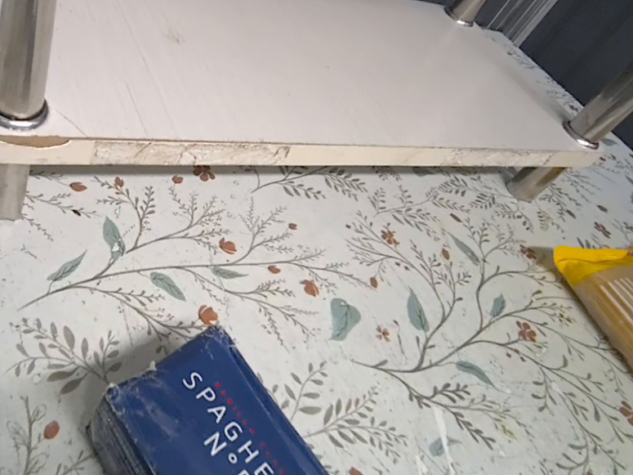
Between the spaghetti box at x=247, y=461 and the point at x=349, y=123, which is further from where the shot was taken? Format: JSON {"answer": "point at x=349, y=123"}
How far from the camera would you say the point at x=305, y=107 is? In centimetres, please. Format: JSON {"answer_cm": 35.0}
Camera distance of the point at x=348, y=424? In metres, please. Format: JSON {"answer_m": 0.304}
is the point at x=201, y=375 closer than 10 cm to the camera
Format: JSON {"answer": false}
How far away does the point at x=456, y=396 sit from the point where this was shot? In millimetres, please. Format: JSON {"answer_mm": 360}
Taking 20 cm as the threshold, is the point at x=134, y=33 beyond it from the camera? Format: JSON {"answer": true}
